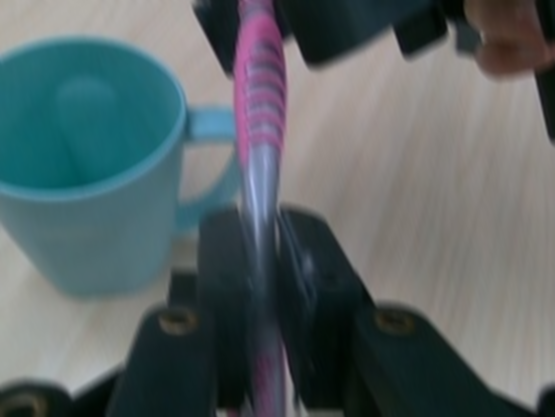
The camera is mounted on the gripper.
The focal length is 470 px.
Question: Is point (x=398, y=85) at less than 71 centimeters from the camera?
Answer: Yes

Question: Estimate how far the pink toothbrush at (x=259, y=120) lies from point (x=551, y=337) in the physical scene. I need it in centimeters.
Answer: 23.8

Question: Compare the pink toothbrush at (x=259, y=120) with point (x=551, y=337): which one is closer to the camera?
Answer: pink toothbrush at (x=259, y=120)

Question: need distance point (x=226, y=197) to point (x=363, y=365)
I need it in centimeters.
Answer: 16.6

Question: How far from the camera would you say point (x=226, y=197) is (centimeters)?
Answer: 22.9

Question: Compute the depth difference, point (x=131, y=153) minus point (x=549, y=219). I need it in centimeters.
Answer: -8.4

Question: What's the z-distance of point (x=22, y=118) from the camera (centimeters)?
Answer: 19.9

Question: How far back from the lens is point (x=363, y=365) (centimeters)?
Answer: 7.0

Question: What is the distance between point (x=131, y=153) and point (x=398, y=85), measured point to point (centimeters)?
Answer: 22.7

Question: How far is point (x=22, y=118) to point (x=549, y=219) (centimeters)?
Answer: 31.1

